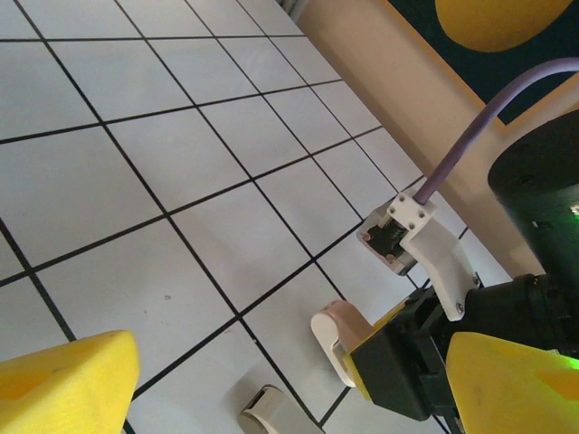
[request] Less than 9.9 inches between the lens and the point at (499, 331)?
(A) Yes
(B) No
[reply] A
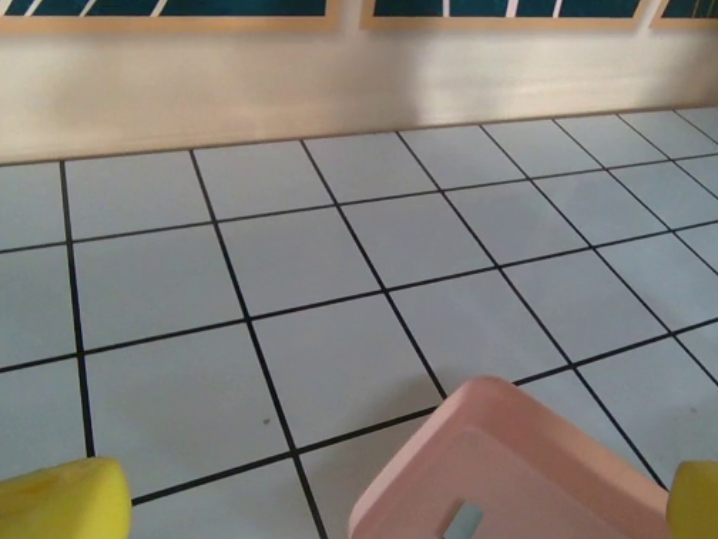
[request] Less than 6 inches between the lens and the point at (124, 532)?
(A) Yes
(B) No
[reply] A
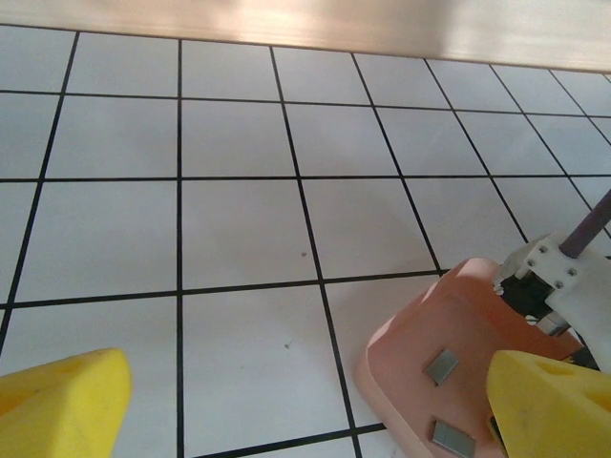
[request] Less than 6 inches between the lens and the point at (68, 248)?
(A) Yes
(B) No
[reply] B
